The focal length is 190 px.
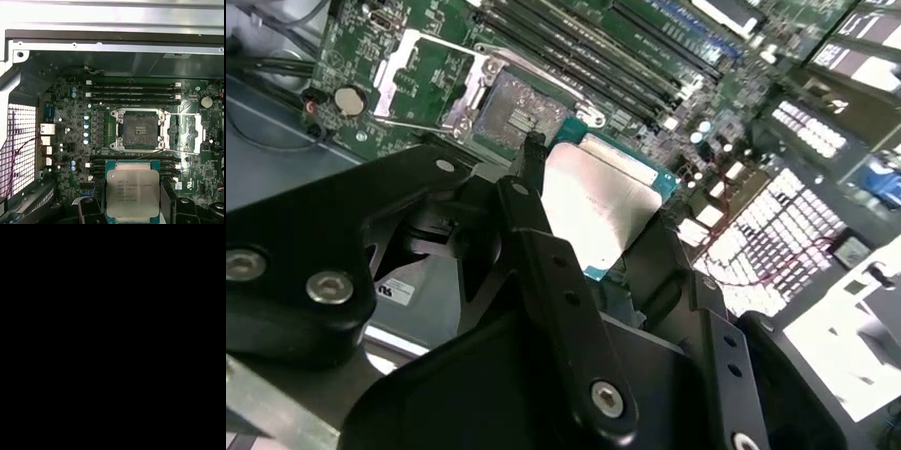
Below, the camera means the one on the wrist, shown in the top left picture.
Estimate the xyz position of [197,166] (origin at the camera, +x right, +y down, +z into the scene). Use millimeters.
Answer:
(148, 95, 311)

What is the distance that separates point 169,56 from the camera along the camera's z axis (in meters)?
0.212

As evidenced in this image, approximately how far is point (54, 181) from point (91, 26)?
0.934ft

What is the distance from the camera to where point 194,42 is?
0.167 metres

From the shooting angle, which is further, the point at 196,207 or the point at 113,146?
the point at 113,146

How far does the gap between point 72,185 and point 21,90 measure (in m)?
0.186

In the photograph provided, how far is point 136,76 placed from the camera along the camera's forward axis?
310 millimetres

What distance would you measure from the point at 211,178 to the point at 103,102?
0.229 meters

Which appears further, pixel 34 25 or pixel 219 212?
pixel 34 25

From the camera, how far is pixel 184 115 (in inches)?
12.38

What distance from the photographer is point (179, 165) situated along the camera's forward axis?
29.4 cm

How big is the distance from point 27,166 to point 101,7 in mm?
300

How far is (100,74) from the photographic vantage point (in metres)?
0.315

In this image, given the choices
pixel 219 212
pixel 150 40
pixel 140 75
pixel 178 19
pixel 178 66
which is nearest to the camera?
pixel 219 212

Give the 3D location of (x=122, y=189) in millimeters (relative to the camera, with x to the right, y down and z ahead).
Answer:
(8, 62, 147)

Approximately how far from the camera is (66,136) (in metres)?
0.320

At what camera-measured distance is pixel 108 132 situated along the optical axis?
1.042 feet

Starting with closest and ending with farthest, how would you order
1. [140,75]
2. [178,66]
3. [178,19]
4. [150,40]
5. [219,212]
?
[219,212] → [150,40] → [178,66] → [140,75] → [178,19]

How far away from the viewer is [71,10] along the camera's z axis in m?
0.349

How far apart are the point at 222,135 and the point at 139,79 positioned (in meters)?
0.183

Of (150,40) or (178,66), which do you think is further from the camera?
(178,66)

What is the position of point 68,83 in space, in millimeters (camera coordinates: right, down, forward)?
(-74, -48, 322)
